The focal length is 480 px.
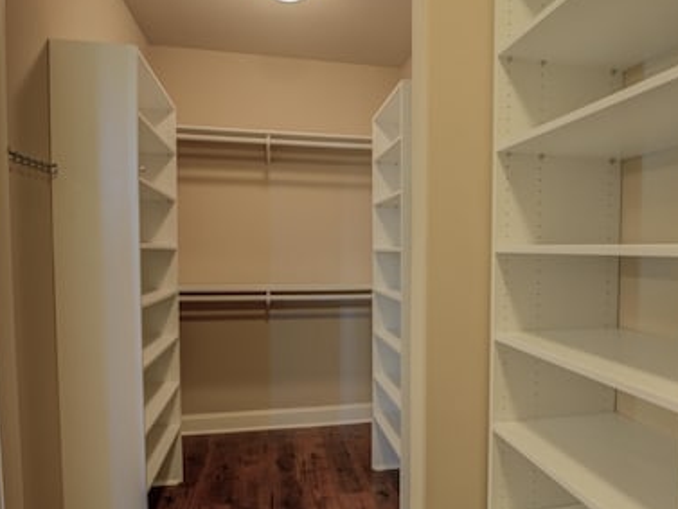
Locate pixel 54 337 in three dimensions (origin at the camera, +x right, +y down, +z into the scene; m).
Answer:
(-1.06, 0.32, 1.91)

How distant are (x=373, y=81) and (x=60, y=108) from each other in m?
2.19

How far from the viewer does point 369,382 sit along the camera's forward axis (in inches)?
141

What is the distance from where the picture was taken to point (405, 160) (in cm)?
215

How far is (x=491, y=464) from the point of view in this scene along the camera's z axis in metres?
1.28

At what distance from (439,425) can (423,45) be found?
3.45 feet

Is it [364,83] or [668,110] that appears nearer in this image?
[668,110]

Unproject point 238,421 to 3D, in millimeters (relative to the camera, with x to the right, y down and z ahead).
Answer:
(-689, 1183, 3417)

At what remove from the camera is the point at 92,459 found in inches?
76.3

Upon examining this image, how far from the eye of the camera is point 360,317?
3.57m

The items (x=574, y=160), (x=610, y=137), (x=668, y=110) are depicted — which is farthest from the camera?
(x=574, y=160)

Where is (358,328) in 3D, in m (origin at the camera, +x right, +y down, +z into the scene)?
(0.16, 0.56, 3.57)

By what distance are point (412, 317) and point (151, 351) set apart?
1.46 metres

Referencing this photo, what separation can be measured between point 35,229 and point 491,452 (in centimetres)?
170

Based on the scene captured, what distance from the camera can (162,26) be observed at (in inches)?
122

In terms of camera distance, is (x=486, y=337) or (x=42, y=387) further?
(x=42, y=387)

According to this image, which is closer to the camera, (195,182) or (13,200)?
(13,200)

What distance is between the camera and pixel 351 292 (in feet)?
11.1

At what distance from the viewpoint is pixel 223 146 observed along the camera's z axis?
3396 mm

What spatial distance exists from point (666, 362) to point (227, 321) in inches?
113

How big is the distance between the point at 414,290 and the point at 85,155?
1.37 m

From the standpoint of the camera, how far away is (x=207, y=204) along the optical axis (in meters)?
3.42

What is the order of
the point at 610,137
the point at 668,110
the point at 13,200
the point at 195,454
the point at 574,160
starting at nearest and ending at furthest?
1. the point at 668,110
2. the point at 610,137
3. the point at 574,160
4. the point at 13,200
5. the point at 195,454
